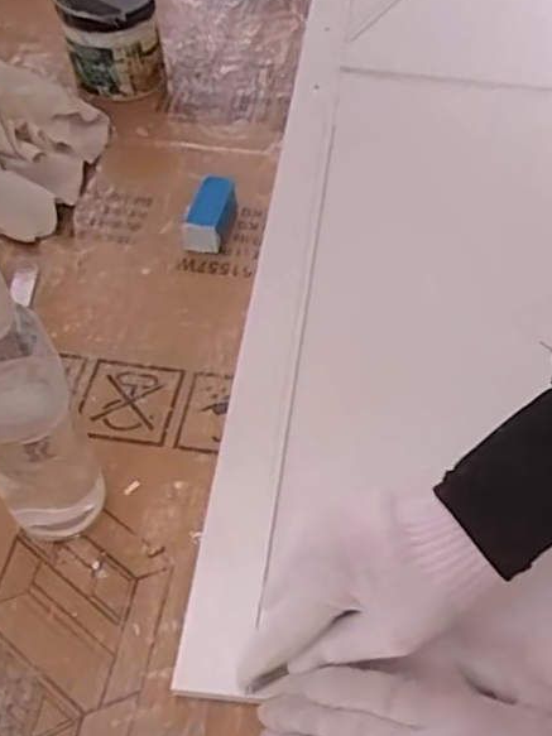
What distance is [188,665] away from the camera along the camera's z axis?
36.7cm

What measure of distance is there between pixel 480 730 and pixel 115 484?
0.255 metres

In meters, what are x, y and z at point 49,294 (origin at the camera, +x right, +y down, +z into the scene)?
(-0.161, -0.047, 0.553)

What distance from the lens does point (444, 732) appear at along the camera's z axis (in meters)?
0.310

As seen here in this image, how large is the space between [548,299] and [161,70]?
402 mm

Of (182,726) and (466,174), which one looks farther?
(466,174)

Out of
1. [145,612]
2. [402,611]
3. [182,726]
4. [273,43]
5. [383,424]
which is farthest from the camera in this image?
[273,43]

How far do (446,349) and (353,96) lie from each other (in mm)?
239

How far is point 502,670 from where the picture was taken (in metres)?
0.346

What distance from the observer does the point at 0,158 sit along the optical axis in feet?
2.036

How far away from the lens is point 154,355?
518 mm

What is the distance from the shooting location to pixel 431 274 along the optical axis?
63.6 centimetres

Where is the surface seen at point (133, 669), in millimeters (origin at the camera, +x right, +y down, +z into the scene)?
(-77, 165, 382)

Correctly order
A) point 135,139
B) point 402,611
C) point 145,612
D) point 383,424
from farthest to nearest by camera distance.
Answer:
point 135,139, point 383,424, point 145,612, point 402,611

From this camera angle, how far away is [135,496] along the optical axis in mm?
445

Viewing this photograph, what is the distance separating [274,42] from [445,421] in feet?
1.352

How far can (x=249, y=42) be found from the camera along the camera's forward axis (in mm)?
761

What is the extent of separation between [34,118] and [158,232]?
14.4 centimetres

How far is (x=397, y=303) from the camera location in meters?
0.635

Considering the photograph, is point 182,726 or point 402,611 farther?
point 182,726

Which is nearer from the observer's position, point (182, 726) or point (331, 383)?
point (182, 726)

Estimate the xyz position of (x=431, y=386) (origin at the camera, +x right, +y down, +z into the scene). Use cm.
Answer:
(13.4, 2.0, 61.7)

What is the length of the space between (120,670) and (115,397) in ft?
0.601
